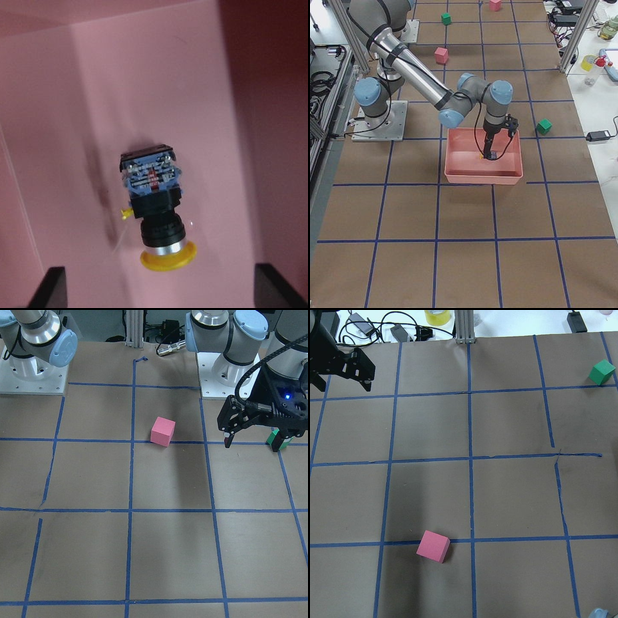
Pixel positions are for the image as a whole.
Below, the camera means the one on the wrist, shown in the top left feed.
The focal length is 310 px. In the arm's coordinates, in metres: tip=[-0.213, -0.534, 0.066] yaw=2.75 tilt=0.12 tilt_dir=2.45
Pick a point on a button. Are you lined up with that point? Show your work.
Button: at (157, 202)
Where the gripper would land: (148, 244)
Gap right in the picture ≈ 0.006 m
Gap up in the picture ≈ 0.028 m
Picture right, in the arm's axes = (cos(yaw), sin(yaw)) = (cos(2.75), sin(2.75)) = (-0.924, 0.382)
Picture up, in the arm's axes = (-sin(yaw), cos(yaw)) = (-0.382, -0.924)
Move = gap right * picture right + gap up * picture up = 0.006 * (-0.924, 0.382) + 0.028 * (-0.382, -0.924) = (-0.016, -0.024) m
New position = tip + move = (-0.213, -0.534) + (-0.016, -0.024) = (-0.229, -0.558) m
Distance to move = sqrt((-0.016)^2 + (-0.024)^2) = 0.029 m
Lined up (within 0.02 m)? 0.029 >= 0.02, so no
